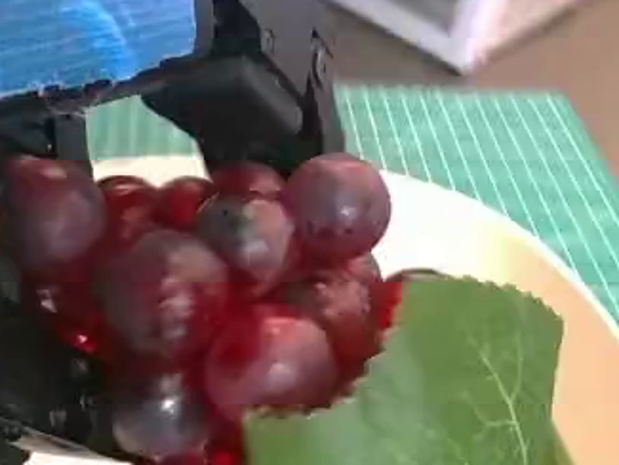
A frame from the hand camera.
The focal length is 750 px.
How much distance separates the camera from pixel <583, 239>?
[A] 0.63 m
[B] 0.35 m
[B]
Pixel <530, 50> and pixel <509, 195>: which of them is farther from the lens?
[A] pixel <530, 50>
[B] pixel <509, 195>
[A]
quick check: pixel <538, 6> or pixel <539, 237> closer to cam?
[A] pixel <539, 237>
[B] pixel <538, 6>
[A]
